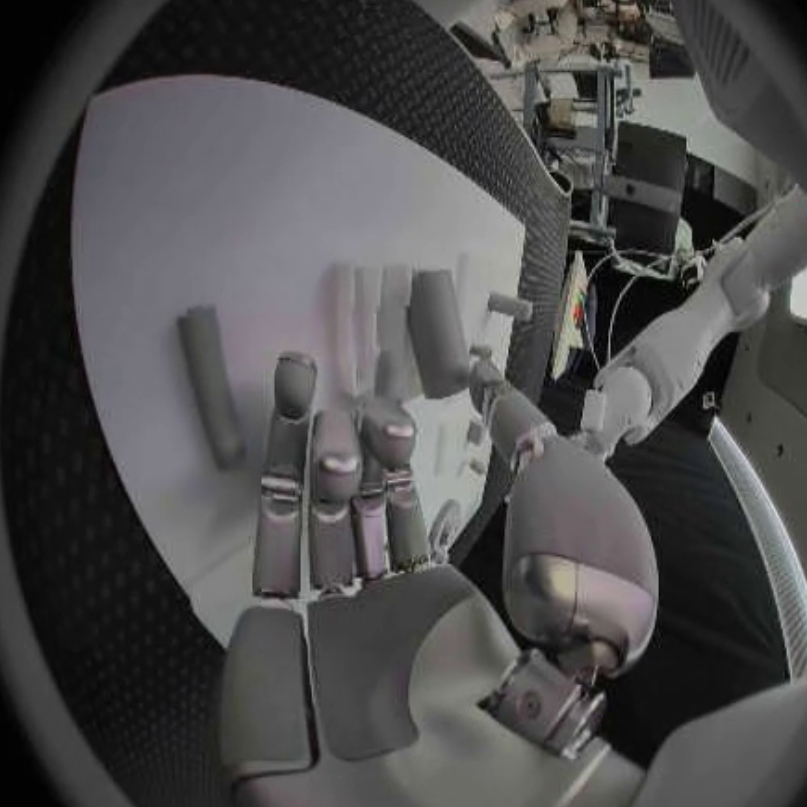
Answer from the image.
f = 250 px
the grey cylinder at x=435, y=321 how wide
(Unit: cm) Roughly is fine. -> It's about 3 cm across.
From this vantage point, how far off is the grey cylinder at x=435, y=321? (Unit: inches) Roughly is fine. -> 5 in from the camera.
